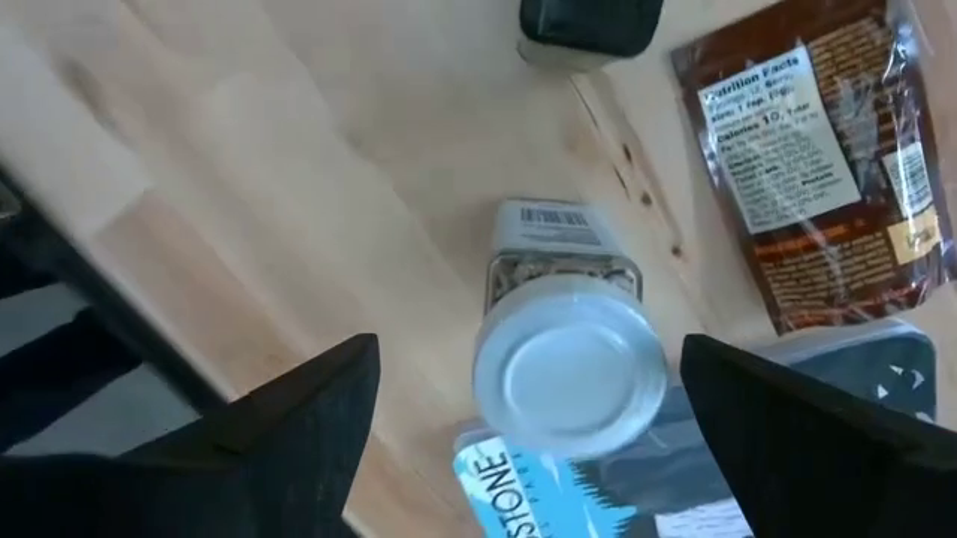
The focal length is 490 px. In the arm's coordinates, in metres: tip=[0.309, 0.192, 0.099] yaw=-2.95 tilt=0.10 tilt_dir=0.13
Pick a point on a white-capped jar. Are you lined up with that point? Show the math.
White-capped jar: at (568, 359)
Where the gripper would land: (533, 353)
Error right in the picture ~ 0.008 m
Error up in the picture ~ -0.002 m
Picture right, in the arm's axes = (cos(yaw), sin(yaw)) = (cos(-2.95), sin(-2.95)) = (-0.982, -0.190)
Picture up, in the arm's axes = (-sin(yaw), cos(yaw)) = (0.190, -0.982)
Move = error right * picture right + error up * picture up = 0.008 * (-0.982, -0.190) + (-0.002) * (0.190, -0.982) = (-0.008, 0.000) m
New position = tip + move = (0.309, 0.192) + (-0.008, 0.000) = (0.301, 0.192) m
Length of the move = sqrt((-0.008)**2 + 0.000**2) = 0.008 m
Lined up (within 0.02 m)? 0.008 < 0.02, so yes
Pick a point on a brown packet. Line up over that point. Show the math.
Brown packet: at (815, 150)
Where the gripper would land: (533, 353)
Error right in the picture ~ 0.111 m
Error up in the picture ~ 0.035 m
Picture right, in the arm's axes = (cos(yaw), sin(yaw)) = (cos(-2.95), sin(-2.95)) = (-0.982, -0.190)
Picture up, in the arm's axes = (-sin(yaw), cos(yaw)) = (0.190, -0.982)
Move = error right * picture right + error up * picture up = 0.111 * (-0.982, -0.190) + 0.035 * (0.190, -0.982) = (-0.102, -0.055) m
New position = tip + move = (0.309, 0.192) + (-0.102, -0.055) = (0.207, 0.137) m
Length of the move = sqrt((-0.102)**2 + (-0.055)**2) = 0.116 m
Lined up already (within 0.02 m)? 0.116 >= 0.02, so no
